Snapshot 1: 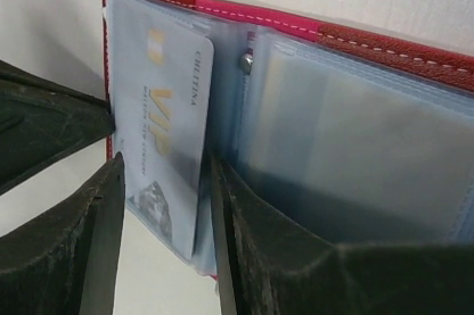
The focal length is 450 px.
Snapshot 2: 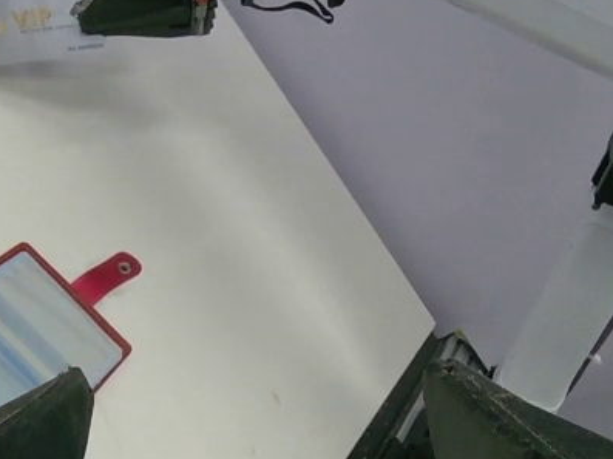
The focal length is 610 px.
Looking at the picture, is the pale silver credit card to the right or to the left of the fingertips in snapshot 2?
left
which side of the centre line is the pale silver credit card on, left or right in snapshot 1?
left
